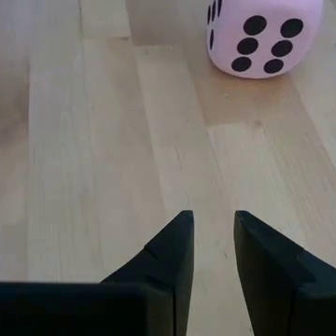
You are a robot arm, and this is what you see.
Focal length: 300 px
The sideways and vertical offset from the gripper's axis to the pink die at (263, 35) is 5.1 cm right and 7.4 cm up.
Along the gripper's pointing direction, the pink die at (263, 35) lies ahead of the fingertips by 15.4 cm.
